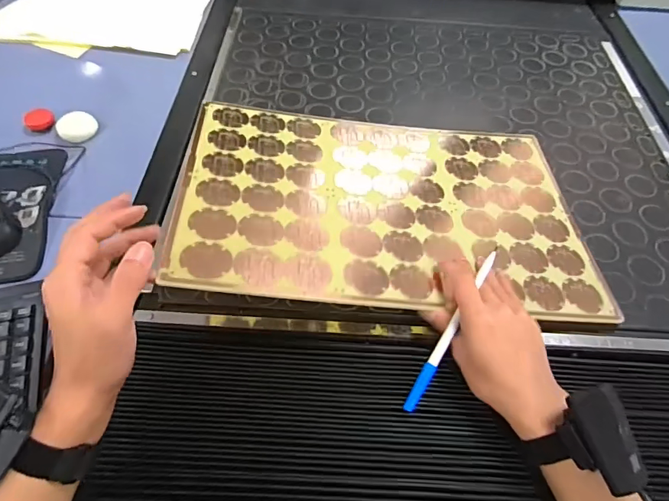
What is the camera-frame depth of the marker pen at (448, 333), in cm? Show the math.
Edges: (493, 251), (406, 412)
Real size across the line of sight ≈ 17.2 cm
Size in the image = √((493 - 406)² + (412 - 251)²) = 183 px
Focal length ≈ 430 px
Depth = focal length × real size / size in the image = 430 × 17.2 / 183 = 40.4 cm
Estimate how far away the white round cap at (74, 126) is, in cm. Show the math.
Edges: (54, 126), (99, 126)
Real size across the line of sight ≈ 6.5 cm
Size in the image = 99 - 54 = 45 px
Depth = focal length × real size / size in the image = 430 × 6.5 / 45 = 62.1 cm
